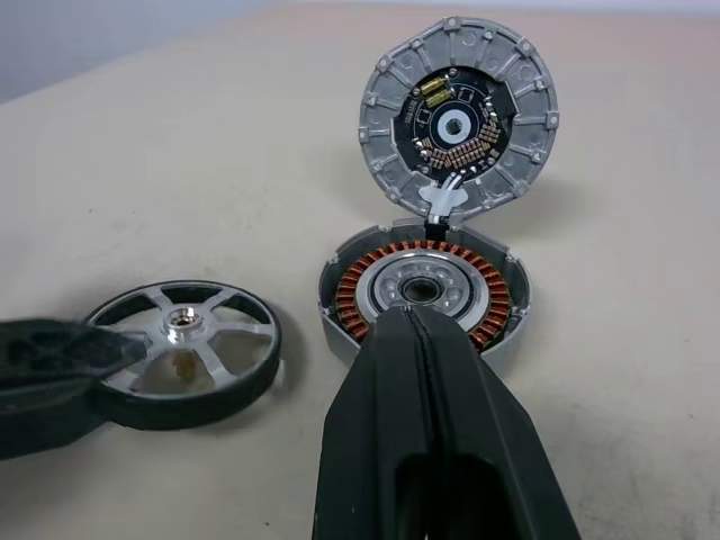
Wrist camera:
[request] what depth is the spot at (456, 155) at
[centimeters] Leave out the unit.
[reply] 21.9
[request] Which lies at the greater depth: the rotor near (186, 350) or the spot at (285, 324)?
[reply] spot at (285, 324)
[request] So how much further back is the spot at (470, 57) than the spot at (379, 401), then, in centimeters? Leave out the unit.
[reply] 13.3
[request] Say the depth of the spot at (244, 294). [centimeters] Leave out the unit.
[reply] 21.1
